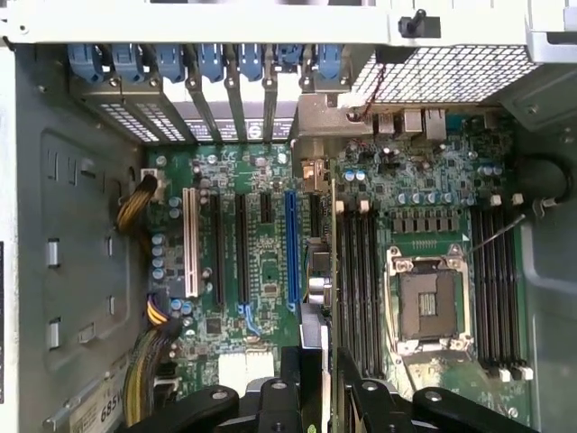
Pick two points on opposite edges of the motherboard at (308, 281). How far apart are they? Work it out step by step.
Physical size ≈ 32.0 cm
Edge pixels: (150, 291), (519, 268)
Size in pixels = √((519 − 150)² + (291 − 268)²) = 370 px
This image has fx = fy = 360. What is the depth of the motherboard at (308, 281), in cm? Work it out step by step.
Distance = focal length × physical size ÷ size in pixels = 360 × 32.0 ÷ 370 = 31.1 cm
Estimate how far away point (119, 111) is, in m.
0.209
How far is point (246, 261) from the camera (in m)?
0.288
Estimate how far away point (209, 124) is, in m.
0.247
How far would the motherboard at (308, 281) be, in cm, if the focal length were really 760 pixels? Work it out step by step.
Distance = focal length × physical size ÷ size in pixels = 760 × 32.0 ÷ 370 = 65.7 cm
